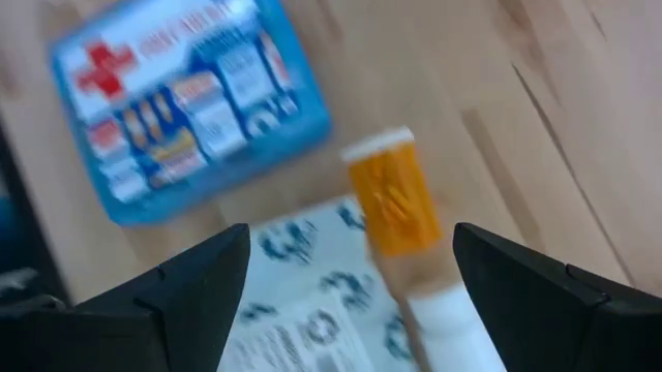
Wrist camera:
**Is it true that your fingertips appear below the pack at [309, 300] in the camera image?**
No.

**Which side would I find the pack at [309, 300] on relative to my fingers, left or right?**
Left.

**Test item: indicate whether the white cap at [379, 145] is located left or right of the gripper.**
Right.

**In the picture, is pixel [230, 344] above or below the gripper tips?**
Below.

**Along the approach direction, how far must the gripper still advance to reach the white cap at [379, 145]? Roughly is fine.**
85mm.

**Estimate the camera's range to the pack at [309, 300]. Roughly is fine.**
186mm.

